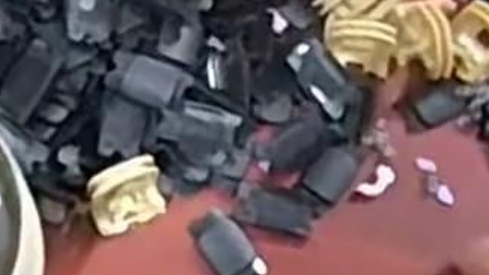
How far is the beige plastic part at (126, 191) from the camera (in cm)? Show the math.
Edges: (86, 206), (159, 177)
True span: about 2.3 cm
Span in the image = sqrt((159 - 86)^2 + (206 - 177)^2) = 79 px
Focal length: about 1140 px
Distance = focal length * true span / span in the image = 1140 * 2.3 / 79 = 33.2 cm
